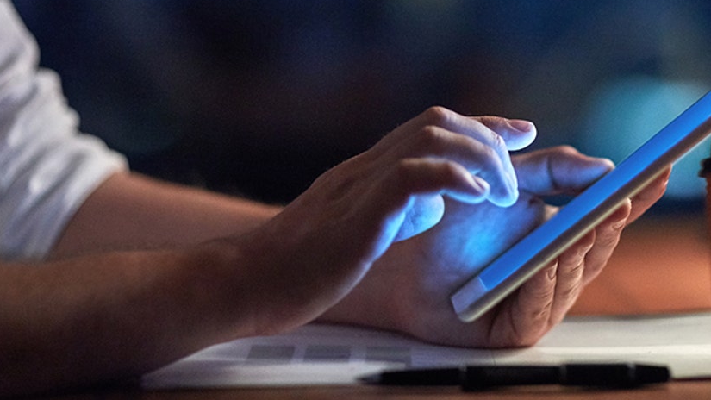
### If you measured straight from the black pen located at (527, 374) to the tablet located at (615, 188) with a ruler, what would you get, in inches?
3.7 inches

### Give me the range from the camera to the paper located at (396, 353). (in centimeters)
67.1 centimeters

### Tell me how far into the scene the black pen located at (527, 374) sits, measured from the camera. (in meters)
0.611 meters

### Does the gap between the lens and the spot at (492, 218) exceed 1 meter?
No

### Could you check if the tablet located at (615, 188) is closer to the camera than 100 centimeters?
Yes

